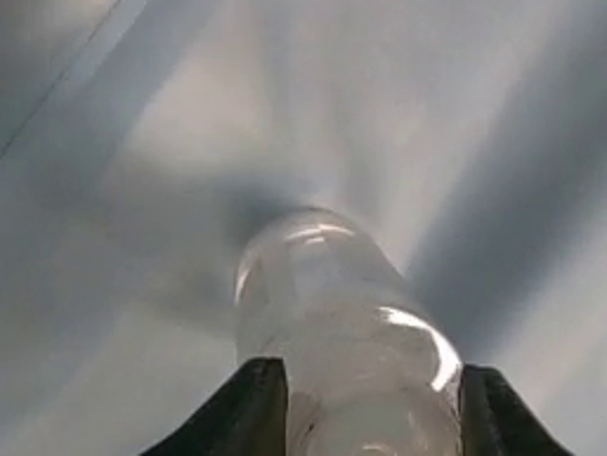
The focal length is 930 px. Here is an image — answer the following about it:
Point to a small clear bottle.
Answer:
(343, 341)

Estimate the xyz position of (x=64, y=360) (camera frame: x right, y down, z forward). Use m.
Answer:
(-0.058, 0.032, 0.232)

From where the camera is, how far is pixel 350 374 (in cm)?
14.3

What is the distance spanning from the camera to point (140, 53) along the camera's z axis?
224mm

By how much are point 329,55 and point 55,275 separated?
8.4 cm

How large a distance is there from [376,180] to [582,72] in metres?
0.058

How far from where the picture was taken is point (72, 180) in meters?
0.226

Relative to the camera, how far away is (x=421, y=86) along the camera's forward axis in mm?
231

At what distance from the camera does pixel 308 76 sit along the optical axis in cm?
22.9

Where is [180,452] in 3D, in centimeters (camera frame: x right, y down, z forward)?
(-1.3, 2.4, 10.1)

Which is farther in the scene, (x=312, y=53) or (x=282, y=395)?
(x=312, y=53)

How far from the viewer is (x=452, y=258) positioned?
0.764 feet

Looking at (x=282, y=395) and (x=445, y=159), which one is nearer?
(x=282, y=395)

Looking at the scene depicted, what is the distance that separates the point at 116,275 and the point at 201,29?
0.062 metres

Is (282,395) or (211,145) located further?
(211,145)

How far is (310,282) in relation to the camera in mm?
185

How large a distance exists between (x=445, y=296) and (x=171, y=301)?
0.068 metres

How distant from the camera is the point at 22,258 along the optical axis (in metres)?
0.229
